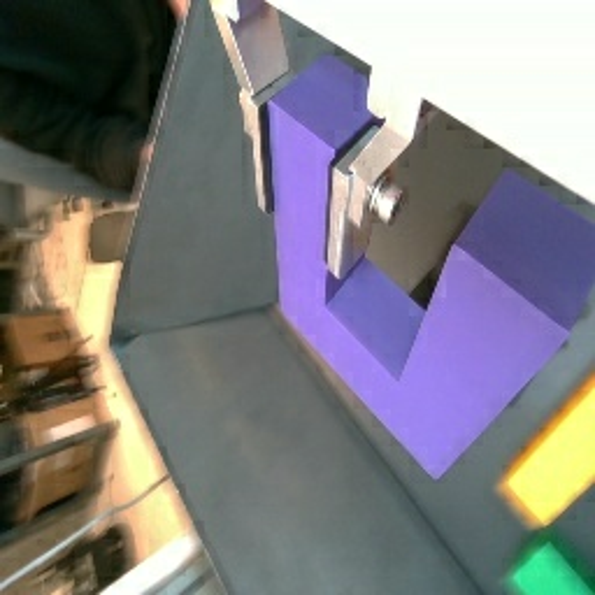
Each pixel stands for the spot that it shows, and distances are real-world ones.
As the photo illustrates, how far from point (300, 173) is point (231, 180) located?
33.9cm

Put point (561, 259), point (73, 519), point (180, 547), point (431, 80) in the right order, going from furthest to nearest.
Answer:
point (73, 519) > point (180, 547) > point (561, 259) > point (431, 80)

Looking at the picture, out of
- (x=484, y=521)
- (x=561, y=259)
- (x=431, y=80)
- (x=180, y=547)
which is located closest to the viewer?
(x=431, y=80)

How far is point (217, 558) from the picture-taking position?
40.9cm

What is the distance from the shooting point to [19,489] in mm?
1829

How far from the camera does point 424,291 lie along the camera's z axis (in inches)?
14.61

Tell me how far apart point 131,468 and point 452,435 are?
1852 mm

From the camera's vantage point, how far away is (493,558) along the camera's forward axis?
14.58 inches

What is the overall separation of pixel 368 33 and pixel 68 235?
2131mm

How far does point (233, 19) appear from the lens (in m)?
0.113

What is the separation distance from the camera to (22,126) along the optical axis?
654 mm

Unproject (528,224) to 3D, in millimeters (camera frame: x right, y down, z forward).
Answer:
(65, -15, 98)

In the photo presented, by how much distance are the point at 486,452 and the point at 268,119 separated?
1.178ft

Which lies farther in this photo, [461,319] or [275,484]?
[275,484]

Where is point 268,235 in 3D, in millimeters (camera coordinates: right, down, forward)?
(-29, -60, 476)

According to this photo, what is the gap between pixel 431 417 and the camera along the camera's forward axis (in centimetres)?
14.1

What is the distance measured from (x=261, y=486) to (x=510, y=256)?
15.61 inches

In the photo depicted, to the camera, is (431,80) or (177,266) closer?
(431,80)

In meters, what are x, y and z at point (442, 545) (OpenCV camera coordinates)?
(0.168, 0.206, 0.397)

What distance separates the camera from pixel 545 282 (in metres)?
0.090

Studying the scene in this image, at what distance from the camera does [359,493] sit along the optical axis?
1.384ft

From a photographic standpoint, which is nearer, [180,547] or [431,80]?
[431,80]

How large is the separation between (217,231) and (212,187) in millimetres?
44
